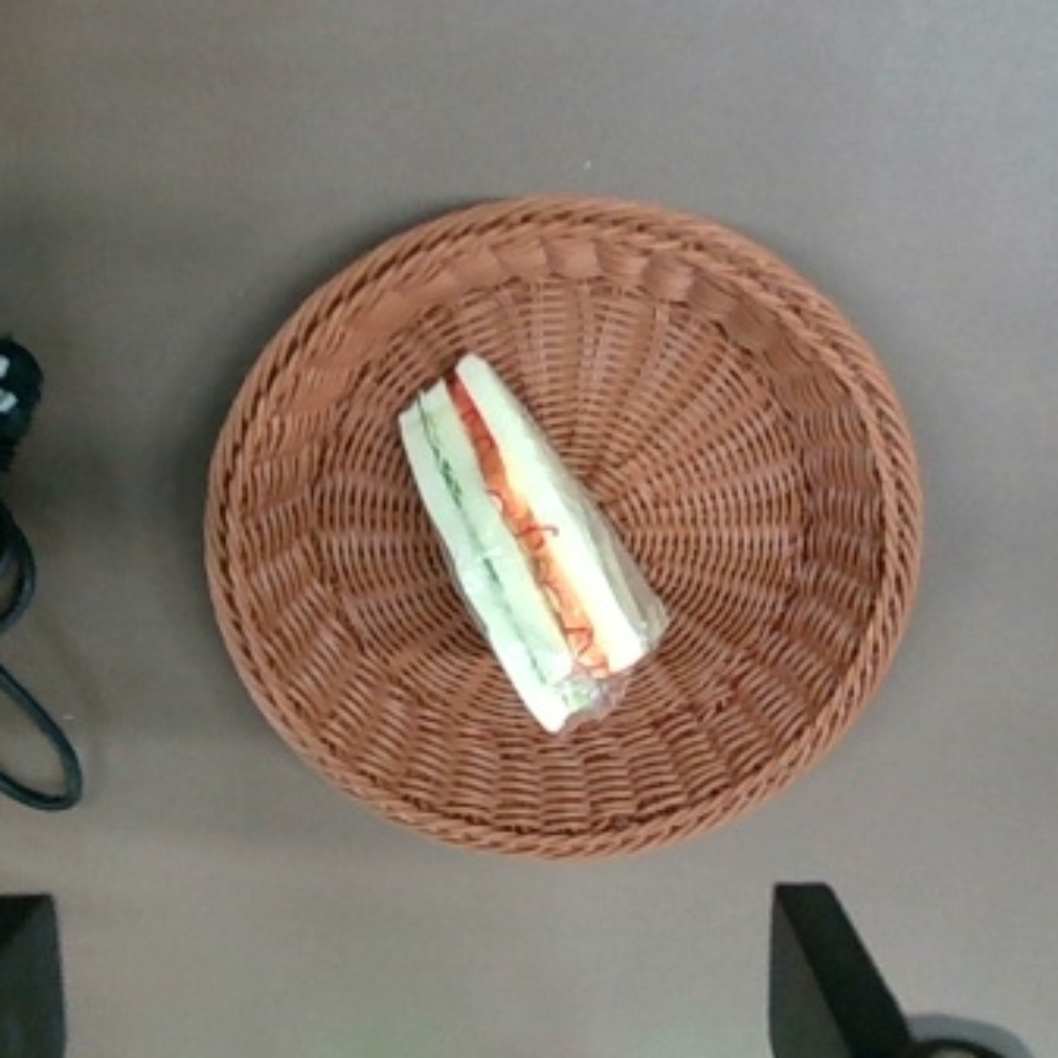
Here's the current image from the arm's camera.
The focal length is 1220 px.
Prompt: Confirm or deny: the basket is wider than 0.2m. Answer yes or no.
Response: Yes.

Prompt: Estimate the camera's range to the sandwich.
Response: 0.460m.

